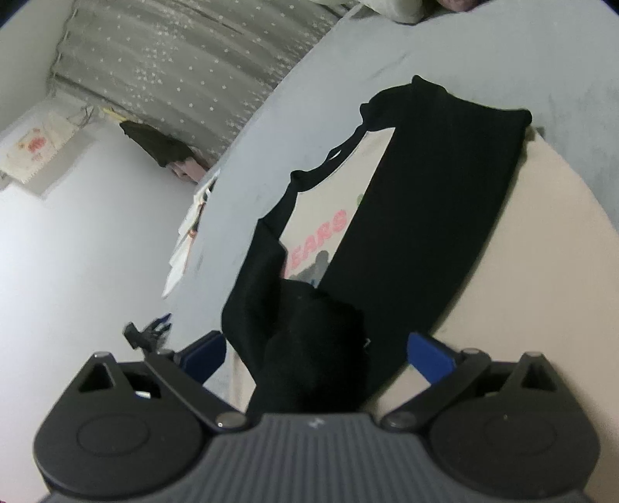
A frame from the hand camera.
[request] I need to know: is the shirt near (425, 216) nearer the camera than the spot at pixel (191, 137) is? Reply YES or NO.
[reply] YES
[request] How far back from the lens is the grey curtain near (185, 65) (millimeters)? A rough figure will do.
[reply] Close to 1758mm.
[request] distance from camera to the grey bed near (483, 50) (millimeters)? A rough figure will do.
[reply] Estimated at 203mm.
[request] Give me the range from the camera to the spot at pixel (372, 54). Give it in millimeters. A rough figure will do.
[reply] 441mm from the camera.
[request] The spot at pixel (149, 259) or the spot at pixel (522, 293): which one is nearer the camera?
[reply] Should be the spot at pixel (522, 293).
